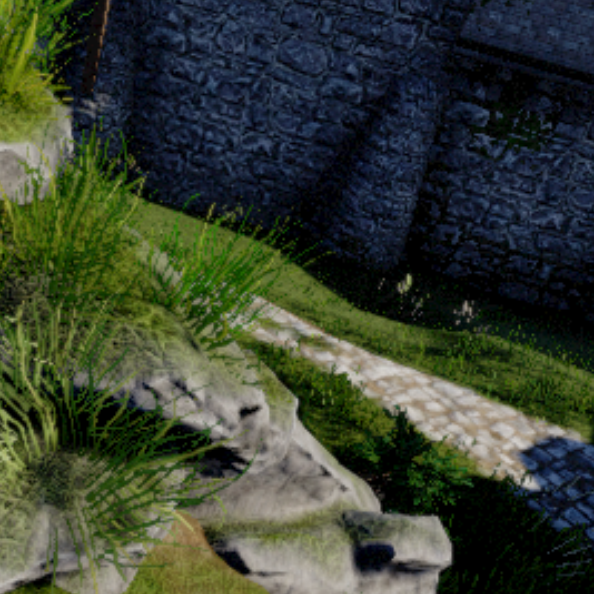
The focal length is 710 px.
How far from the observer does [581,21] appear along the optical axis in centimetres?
1932

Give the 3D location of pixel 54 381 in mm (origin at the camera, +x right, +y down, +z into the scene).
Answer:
(-1067, 370, 2961)

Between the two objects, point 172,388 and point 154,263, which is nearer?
point 172,388

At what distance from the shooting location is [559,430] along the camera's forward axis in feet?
41.7

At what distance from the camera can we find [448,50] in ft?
65.8

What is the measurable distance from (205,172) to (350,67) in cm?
491

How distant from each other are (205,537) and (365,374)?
24.6 ft

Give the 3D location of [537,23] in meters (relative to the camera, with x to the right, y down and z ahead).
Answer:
(5.53, -6.57, 19.33)

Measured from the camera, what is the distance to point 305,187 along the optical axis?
2179 cm

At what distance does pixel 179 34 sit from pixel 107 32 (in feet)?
6.42

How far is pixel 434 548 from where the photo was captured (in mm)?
5359

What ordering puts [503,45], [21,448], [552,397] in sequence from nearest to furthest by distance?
[21,448] < [552,397] < [503,45]

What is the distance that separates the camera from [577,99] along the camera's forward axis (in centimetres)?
2027

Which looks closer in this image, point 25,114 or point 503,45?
point 25,114

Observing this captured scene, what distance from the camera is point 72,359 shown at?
2.97 metres

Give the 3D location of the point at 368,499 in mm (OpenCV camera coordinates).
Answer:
(572, 1786, 6410)

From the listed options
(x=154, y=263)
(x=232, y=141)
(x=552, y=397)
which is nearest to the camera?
(x=154, y=263)

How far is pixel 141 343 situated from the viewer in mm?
3223

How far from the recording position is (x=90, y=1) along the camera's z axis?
19.3 m

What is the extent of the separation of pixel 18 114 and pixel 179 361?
270 cm

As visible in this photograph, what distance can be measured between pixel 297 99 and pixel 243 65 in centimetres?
174

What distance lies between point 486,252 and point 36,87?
1917 centimetres
